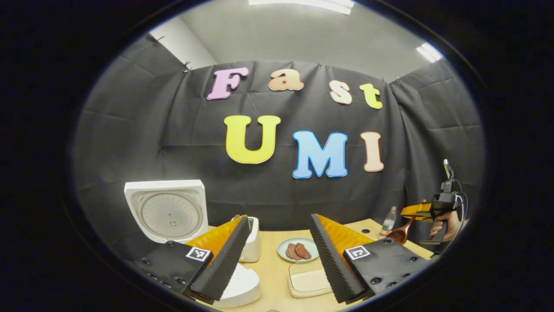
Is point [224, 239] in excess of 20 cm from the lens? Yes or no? no
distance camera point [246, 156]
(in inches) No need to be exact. About 32 in.
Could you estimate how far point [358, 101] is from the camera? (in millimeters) Somewhere near 809 mm.
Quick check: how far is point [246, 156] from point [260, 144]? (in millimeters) approx 120 mm
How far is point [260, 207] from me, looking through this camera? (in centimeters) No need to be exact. About 81 cm from the camera.
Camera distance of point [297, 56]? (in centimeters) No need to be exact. Close to 167 cm.
